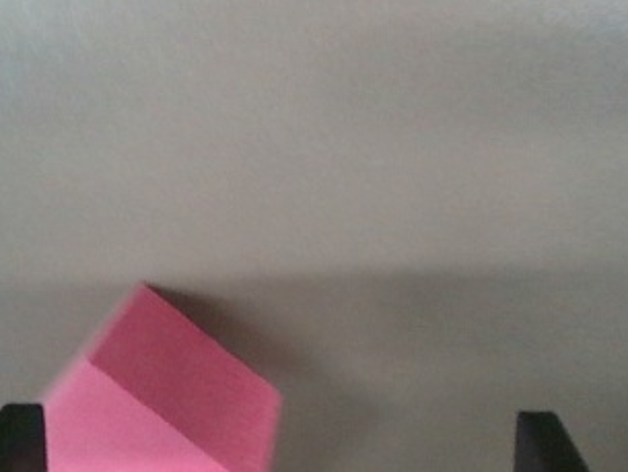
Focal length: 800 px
* **the spot at pixel [23, 248] depth value (m):** 0.262
* **the spot at pixel [396, 466] depth value (m):** 0.279
* **the spot at pixel [11, 388] distance to camera (m):** 0.275
* **the spot at pixel [235, 155] distance from viewpoint (m):** 0.253
* **the spot at pixel [73, 336] → the spot at pixel [23, 248] length (m):** 0.033
* **depth reading for the spot at pixel [468, 264] (m):** 0.261
